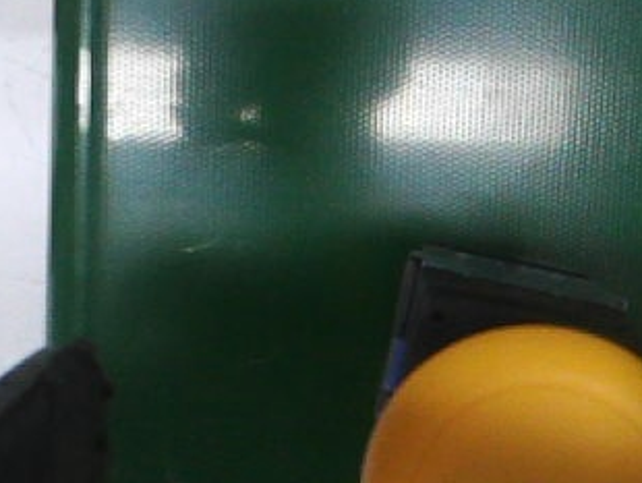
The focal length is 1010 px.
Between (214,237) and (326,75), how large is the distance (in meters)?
0.04

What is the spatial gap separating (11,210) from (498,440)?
0.17 m

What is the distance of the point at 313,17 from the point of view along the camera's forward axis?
0.583ft

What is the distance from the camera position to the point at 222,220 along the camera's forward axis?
184 mm

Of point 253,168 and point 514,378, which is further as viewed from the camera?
point 253,168

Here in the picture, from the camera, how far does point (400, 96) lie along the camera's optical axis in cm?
18.0

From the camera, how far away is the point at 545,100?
0.590 feet

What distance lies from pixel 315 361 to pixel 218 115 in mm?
48

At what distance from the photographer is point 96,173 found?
0.18 metres

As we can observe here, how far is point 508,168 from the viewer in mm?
182

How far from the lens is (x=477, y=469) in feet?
0.37

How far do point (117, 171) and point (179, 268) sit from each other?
0.067 ft

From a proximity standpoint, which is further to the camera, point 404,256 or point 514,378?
point 404,256

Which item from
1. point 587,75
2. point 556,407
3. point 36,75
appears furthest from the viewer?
point 36,75

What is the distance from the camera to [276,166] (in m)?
0.18

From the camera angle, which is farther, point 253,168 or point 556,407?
point 253,168

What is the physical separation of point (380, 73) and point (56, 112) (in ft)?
0.19

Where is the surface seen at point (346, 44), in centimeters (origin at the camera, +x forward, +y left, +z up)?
(17.8, -0.5, 3.5)

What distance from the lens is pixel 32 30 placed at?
9.64 inches

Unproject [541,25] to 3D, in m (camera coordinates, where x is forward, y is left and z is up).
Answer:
(0.178, -0.039, 0.039)

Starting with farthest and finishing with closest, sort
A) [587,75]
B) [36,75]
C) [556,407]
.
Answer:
[36,75] → [587,75] → [556,407]

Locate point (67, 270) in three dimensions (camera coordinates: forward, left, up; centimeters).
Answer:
(18.6, 4.5, -0.5)

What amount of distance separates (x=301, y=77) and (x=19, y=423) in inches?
3.57
